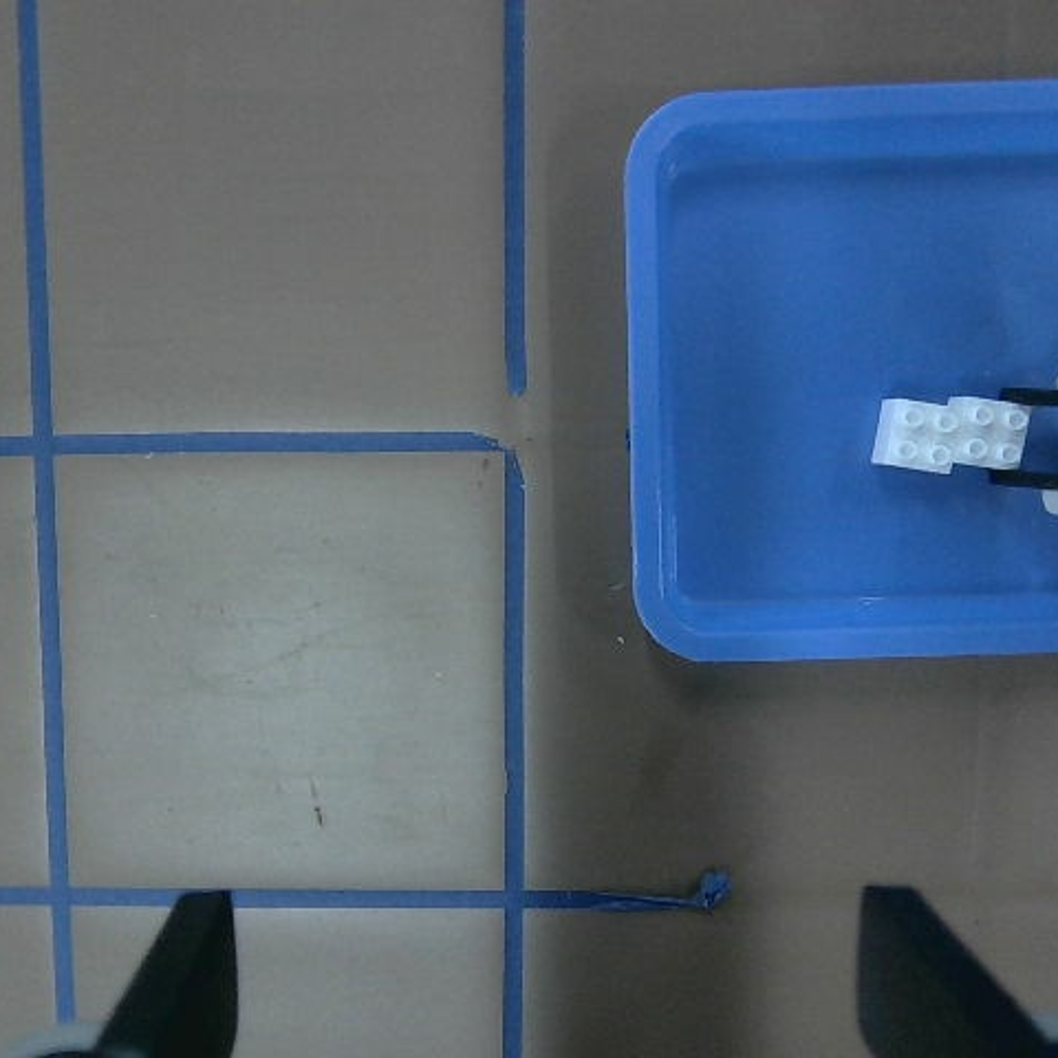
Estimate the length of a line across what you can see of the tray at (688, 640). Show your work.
Actual size ≈ 26.4 cm
Edge pixels: (896, 86), (908, 654)
Apparent size = √((908 − 896)² + (654 − 86)²) = 568 px
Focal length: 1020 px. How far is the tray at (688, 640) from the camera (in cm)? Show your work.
Distance = focal length × actual size ÷ apparent size = 1020 × 26.4 ÷ 568 = 47.4 cm
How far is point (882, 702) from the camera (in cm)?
52.2
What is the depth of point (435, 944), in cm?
53.9
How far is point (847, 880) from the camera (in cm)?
53.0
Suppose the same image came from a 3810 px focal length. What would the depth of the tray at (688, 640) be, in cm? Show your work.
Distance = focal length × actual size ÷ apparent size = 3810 × 26.4 ÷ 568 = 177.1 cm
